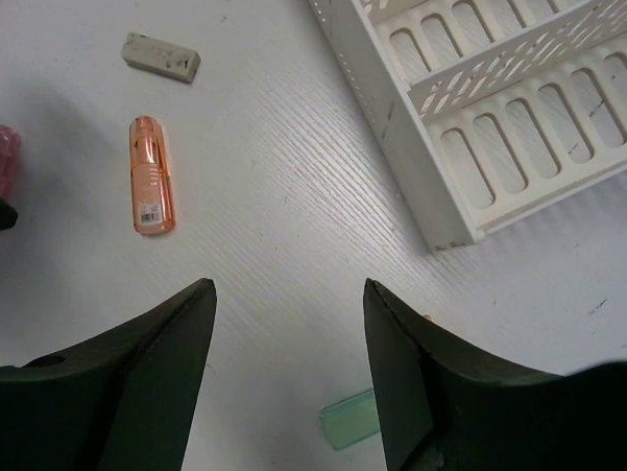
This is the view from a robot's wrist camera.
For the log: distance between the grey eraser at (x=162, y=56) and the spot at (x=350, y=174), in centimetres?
about 16.0 centimetres
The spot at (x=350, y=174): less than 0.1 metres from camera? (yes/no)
no
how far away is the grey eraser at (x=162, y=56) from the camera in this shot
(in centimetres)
about 29.4 centimetres
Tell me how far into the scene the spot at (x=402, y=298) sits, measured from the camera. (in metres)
about 0.276 metres
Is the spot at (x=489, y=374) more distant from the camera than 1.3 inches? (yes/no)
yes
